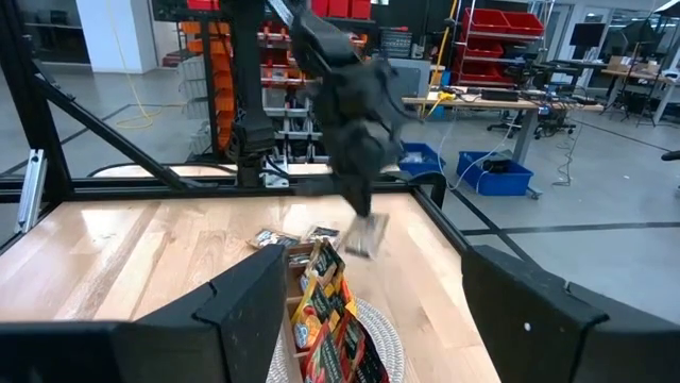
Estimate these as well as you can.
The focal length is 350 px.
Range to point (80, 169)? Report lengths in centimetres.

249.9 cm.

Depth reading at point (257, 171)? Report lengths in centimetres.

72.5 cm.

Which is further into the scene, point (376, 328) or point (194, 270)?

Point (194, 270).

